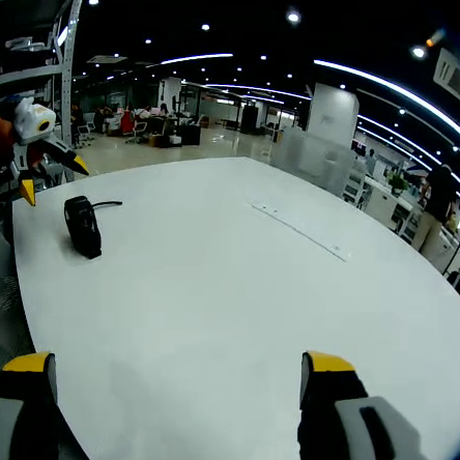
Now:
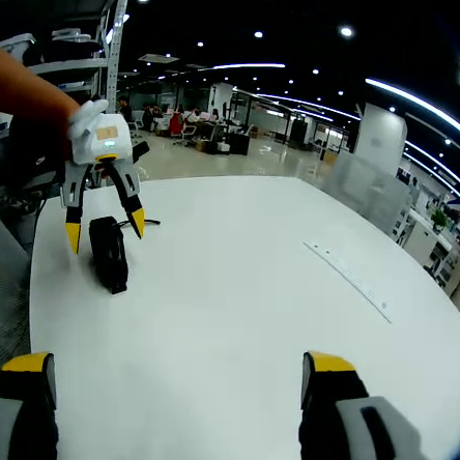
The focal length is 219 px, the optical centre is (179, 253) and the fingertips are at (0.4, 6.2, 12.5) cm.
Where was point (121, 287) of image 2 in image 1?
[96, 252]
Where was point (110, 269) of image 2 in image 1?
[85, 238]
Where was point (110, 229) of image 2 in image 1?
[82, 204]
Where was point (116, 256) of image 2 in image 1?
[90, 226]
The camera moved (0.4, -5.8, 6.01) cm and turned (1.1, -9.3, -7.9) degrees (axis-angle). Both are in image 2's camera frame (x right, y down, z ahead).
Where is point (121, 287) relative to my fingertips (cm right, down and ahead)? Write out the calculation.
Same point in image 1: (96, 252)
Lens distortion: small
With the camera's turn undone = (96, 252) rotated by (-1.1, 9.3, 7.9) degrees = (135, 248)
Parallax in y = 248 - 287 = -39 px
Pixels from centre = 248 - 253 = -5 px
Depth = (focal length * move down - pixels from centre * move ahead) / parallax = (219 * (-5.8) - (-5) * 6.01) / (-39) = (-1270.2 - (-30.05)) / (-39) = -1240.15 / (-39) = 31.8 cm
Right of the camera ≈ -8.7 cm
Down from the camera ≈ 5.1 cm
From the fingertips = (right, down, depth) - fingertips = (-8.7, 5.1, 31.8) - (0.4, 6.2, 12.5) = (-9.1, -1.1, 19.3) cm
Between the fingers? no
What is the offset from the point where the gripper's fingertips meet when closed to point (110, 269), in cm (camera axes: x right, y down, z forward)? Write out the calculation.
Same point in image 1: (85, 238)
Lens distortion: too large to triangulate
Depth ≈ 30.3 cm
Right of the camera ≈ -9.9 cm
Down from the camera ≈ 2.3 cm
From the fingertips = (right, down, depth) - fingertips = (-9.9, 2.3, 30.3) - (0.4, 6.2, 12.5) = (-10.3, -3.9, 17.8) cm
Between the fingers? no
